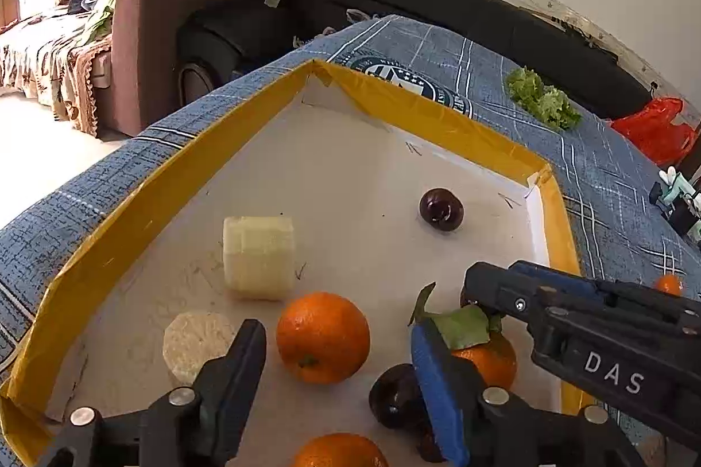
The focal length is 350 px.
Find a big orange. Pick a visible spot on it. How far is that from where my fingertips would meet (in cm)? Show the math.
Where the fingertips would meet: at (338, 327), depth ≈ 13.1 cm
Big orange: at (322, 337), depth ≈ 12.4 cm
Forward = object depth − fingertip depth = 12.4 − 13.1 = -0.7 cm
Right of the fingertips ≈ -0.6 cm
Down from the fingertips ≈ 0.2 cm
Total distance = √(forward² + right² + down²) = √((-0.7)² + (-0.6)² + 0.2²) = 0.9 cm
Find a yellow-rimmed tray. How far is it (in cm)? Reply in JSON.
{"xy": [551, 217], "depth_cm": 23.2}
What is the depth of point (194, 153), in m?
0.168
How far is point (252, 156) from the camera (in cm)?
21.9
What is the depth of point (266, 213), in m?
0.195
